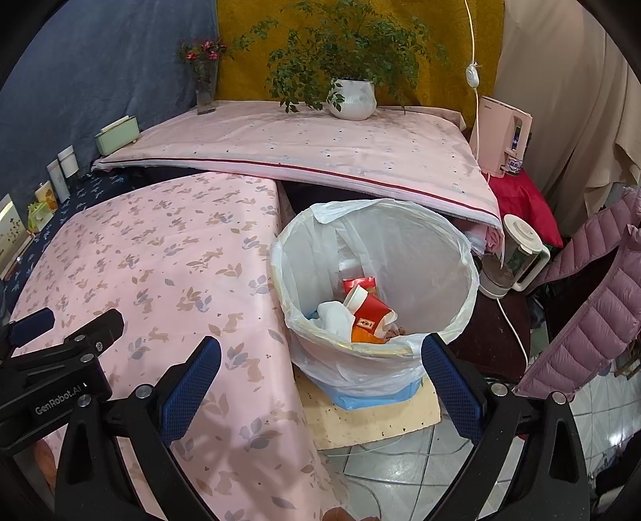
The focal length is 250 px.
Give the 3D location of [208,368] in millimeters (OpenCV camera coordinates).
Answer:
(-44, 39, 84)

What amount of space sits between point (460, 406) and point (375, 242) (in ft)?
1.148

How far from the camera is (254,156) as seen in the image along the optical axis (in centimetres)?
44.8

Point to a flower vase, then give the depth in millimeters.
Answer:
[206,88], 876 millimeters

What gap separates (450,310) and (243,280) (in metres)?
0.259

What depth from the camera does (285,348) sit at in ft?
0.758

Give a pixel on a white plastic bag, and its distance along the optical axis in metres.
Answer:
(377, 249), 0.410 metres

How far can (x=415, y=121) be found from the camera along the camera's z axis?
726 mm

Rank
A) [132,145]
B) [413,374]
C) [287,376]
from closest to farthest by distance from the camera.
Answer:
[287,376], [413,374], [132,145]

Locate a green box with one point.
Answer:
[116, 134]

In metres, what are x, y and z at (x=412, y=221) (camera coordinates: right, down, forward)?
(0.137, -0.071, 0.354)

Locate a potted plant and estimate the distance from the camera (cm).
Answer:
(353, 98), 61.7 cm

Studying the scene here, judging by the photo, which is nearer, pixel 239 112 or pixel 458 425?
pixel 458 425

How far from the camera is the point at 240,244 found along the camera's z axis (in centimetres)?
31.4

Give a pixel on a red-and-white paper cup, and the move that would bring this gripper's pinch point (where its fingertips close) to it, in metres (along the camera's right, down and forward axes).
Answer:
(367, 307), offset (0.070, 0.023, 0.254)

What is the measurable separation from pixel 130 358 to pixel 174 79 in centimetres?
132.7

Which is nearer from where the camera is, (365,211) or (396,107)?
(365,211)

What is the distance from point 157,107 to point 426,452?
1.934m

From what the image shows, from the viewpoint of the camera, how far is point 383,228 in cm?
38.4

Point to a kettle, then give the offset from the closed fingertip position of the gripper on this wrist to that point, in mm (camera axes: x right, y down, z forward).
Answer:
(513, 257), offset (494, -67, 372)

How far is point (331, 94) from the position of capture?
0.621 meters

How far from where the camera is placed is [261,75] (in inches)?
34.98

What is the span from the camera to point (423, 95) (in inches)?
28.11
